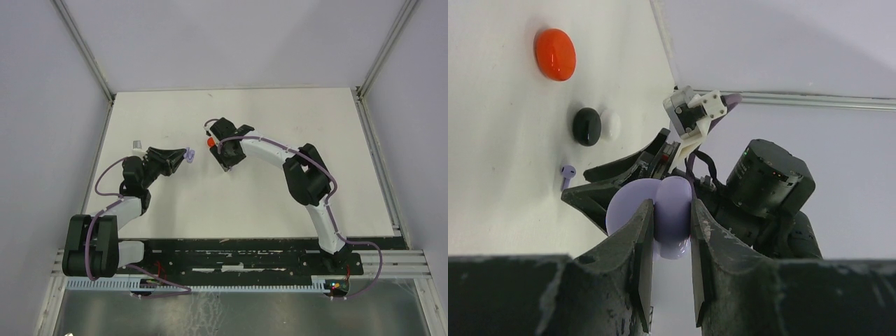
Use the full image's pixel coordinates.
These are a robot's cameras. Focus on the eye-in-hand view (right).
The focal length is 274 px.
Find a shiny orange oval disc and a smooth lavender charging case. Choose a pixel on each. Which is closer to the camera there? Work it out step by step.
Shiny orange oval disc: pixel (555, 53), depth ≈ 25.8 cm
Smooth lavender charging case: pixel (624, 211), depth ≈ 15.9 cm
Compare the depths: 15.9 < 25.8
Answer: smooth lavender charging case
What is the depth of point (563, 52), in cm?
26.8
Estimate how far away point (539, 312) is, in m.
0.030
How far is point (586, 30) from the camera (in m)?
0.345
